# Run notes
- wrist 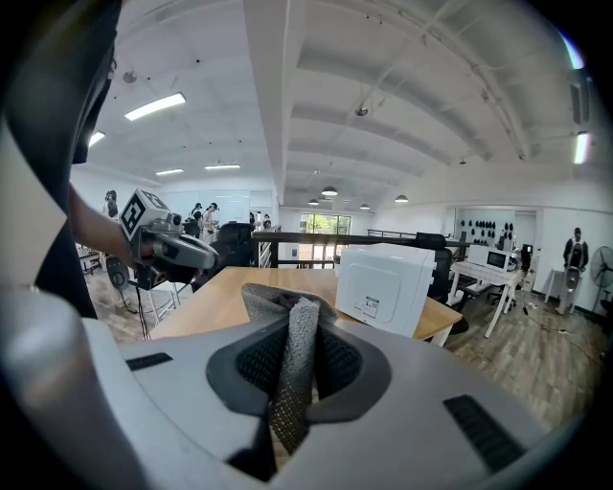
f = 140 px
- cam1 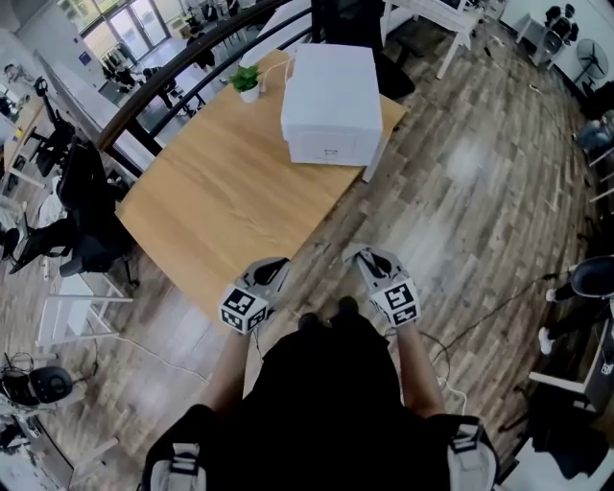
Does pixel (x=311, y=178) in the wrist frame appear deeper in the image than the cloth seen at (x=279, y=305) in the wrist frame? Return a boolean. True
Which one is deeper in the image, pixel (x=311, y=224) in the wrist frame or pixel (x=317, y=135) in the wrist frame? Pixel (x=311, y=224) in the wrist frame
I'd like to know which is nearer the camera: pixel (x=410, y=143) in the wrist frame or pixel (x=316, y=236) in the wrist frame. Pixel (x=316, y=236) in the wrist frame
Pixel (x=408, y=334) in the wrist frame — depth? 34 centimetres
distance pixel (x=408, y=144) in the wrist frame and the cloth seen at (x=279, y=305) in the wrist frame 519 centimetres
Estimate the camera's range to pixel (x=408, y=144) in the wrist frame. 319 centimetres
